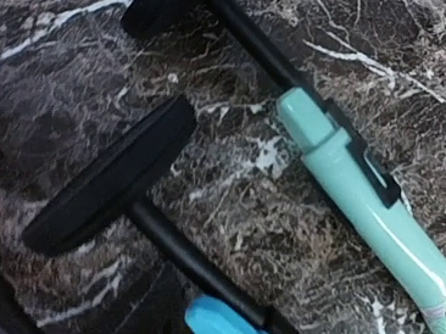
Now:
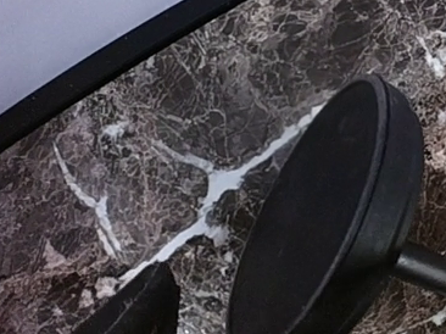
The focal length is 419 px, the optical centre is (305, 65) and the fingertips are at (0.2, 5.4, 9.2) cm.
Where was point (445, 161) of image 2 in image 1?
[291, 16]
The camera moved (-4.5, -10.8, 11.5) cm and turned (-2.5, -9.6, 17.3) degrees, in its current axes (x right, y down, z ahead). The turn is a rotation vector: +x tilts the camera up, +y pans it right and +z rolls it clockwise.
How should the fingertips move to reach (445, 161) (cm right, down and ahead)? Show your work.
Match in image 1: (291, 16)
Lens distortion: significant, but it mostly cancels in the depth
With the camera's turn undone = (291, 16) rotated by (2.5, 9.6, -17.3) degrees = (344, -7)
Disparity in y = -7 - 161 = -168 px
Pixels from centre = -7 - 65 = -72 px
Depth = (focal length * move down - pixels from centre * move ahead) / disparity = (419 * (-10.8) - (-72) * 11.5) / (-168) = (-4525.2 - (-828)) / (-168) = -3697.2 / (-168) = 22.0 cm
Right of the camera ~ 7.8 cm
Down from the camera ~ 5.4 cm
From the fingertips = (right, down, depth) - fingertips = (7.8, 5.4, 22.0) - (0.2, 5.4, 9.2) = (7.6, 0.0, 12.8) cm
Would the fingertips close on that exact spot? no
